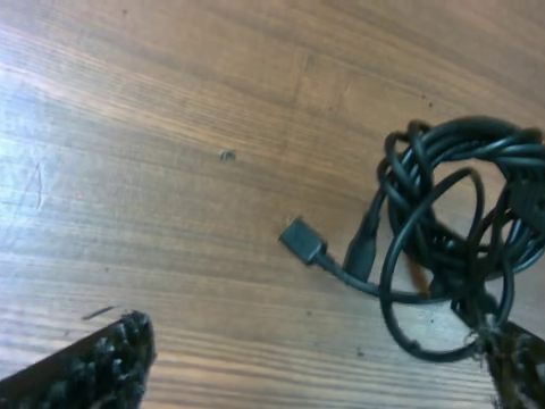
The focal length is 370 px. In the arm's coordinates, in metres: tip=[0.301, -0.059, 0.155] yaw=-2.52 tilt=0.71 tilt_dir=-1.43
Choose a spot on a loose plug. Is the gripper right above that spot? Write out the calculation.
Loose plug: at (301, 238)
Going straight down, the gripper lands at: (232, 290)
Error right in the picture ≈ 0.048 m
Error up in the picture ≈ 0.037 m
Picture right, in the arm's axes = (cos(yaw), sin(yaw)) = (cos(-2.52), sin(-2.52)) = (-0.813, -0.582)
Picture up, in the arm's axes = (-sin(yaw), cos(yaw)) = (0.582, -0.813)
Move = error right · picture right + error up · picture up = 0.048 · (-0.813, -0.582) + 0.037 · (0.582, -0.813) = (-0.017, -0.058) m
New position = tip + move = (0.301, -0.059) + (-0.017, -0.058) = (0.284, -0.117) m
Length of the move = √((-0.017)² + (-0.058)²) = 0.060 m
Lined up (within 0.02 m)? 0.060 ≥ 0.02, so no
